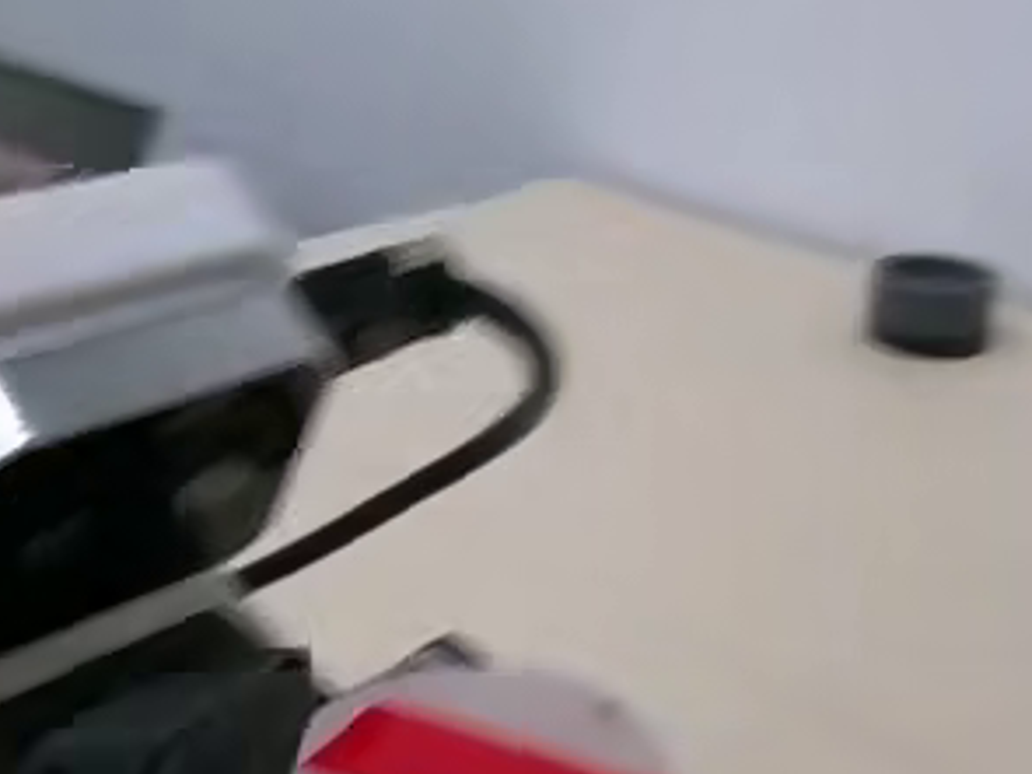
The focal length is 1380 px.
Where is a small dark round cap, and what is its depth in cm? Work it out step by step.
Position in the image: (932, 299)
Edge pixels: (873, 298), (991, 311)
Span in pixels = √((991 − 873)² + (311 − 298)²) = 119 px
Physical span ≈ 5.7 cm
Distance = focal length × physical span ÷ span in pixels = 1380 × 5.7 ÷ 119 = 66.1 cm
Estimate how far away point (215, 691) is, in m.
0.088
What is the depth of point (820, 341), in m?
0.682
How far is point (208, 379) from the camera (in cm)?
13.9
